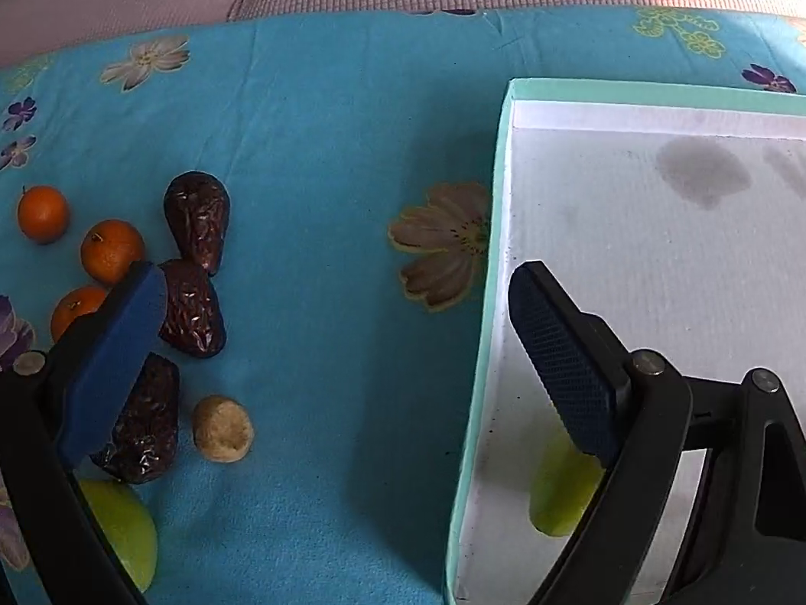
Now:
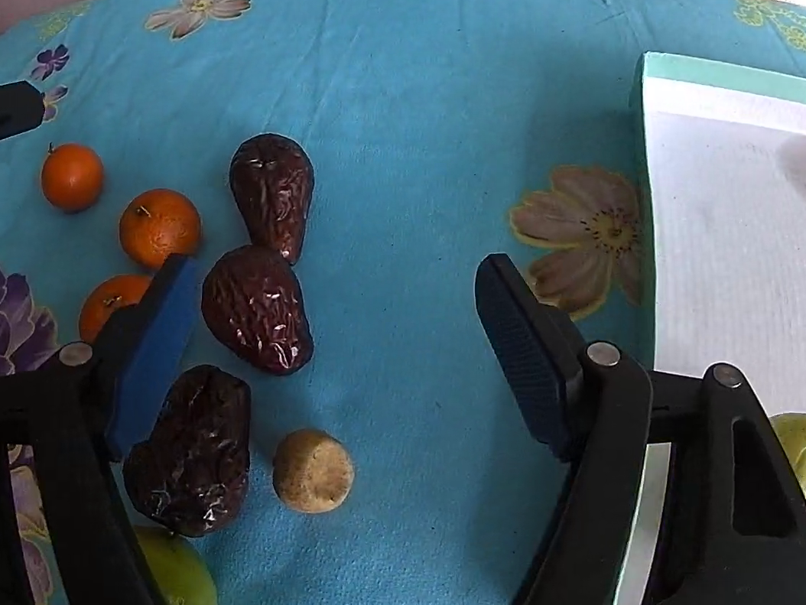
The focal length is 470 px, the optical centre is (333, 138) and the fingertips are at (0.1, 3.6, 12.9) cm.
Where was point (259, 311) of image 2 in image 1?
[180, 307]
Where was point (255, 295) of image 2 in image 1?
[176, 295]
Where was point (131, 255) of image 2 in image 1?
[90, 273]
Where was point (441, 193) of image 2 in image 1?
[335, 212]
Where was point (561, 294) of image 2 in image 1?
[428, 291]
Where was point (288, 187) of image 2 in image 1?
[206, 213]
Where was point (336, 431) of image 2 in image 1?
[242, 399]
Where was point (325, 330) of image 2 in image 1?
[237, 323]
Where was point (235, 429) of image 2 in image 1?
[164, 396]
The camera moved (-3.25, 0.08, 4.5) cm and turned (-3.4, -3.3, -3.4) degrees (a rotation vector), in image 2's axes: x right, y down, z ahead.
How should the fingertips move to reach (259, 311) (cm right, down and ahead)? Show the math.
Same point in image 1: (180, 307)
Lens distortion: too large to triangulate
Depth by eye: about 13.8 cm
Right of the camera: about -2.3 cm
Down from the camera: about 5.4 cm
From the fingertips = (right, down, depth) - fingertips = (-2.3, 5.4, 13.8) - (0.1, 3.6, 12.9) = (-2.4, 1.8, 0.9) cm
Would the fingertips close on that exact spot? no
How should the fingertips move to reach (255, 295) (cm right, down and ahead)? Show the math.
Same point in image 1: (176, 295)
Lens distortion: too large to triangulate
Depth by eye: about 14.1 cm
Right of the camera: about -2.5 cm
Down from the camera: about 5.0 cm
From the fingertips = (right, down, depth) - fingertips = (-2.5, 5.0, 14.1) - (0.1, 3.6, 12.9) = (-2.6, 1.4, 1.2) cm
Would the fingertips close on that exact spot? maybe
